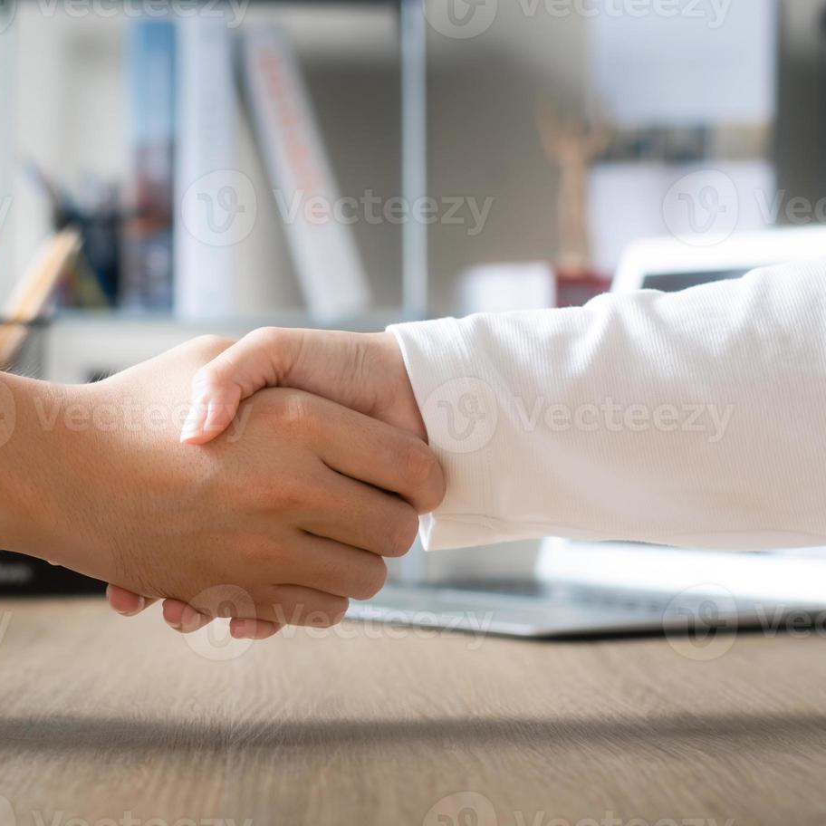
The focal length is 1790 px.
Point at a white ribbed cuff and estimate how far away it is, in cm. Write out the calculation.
Pixel: (457, 430)
Opposite edges: (439, 321), (476, 544)
Size in the image = √((476 − 439)² + (544 − 321)²) = 226 px
Actual size ≈ 9.8 cm
Distance = focal length × actual size ÷ size in the image = 1790 × 9.8 ÷ 226 = 77.6 cm
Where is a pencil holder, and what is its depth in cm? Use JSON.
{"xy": [1, 343], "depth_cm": 117.1}
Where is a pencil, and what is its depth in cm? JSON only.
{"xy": [32, 297], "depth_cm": 117.1}
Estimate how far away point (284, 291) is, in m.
1.395
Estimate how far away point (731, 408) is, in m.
0.748
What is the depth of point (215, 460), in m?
0.760
